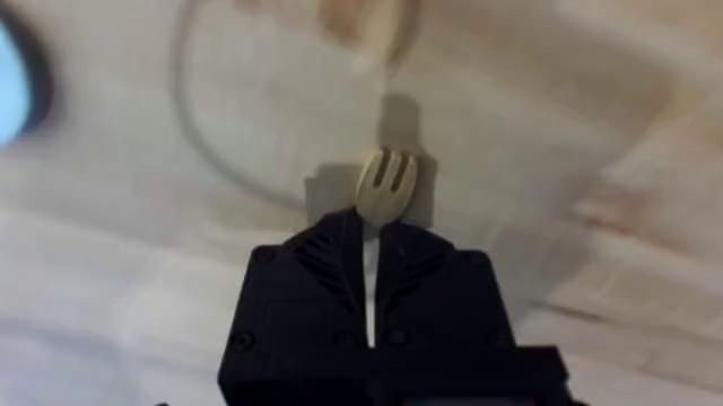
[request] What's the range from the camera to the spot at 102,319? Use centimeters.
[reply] 25.5 cm
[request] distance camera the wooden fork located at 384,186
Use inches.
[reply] 8.0 in
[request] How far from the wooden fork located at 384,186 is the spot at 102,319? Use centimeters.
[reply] 19.7 cm
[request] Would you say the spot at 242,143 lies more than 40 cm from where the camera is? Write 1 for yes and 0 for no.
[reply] 0
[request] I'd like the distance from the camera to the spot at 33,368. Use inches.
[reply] 11.2 in
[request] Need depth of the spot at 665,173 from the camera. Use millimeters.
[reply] 196 mm
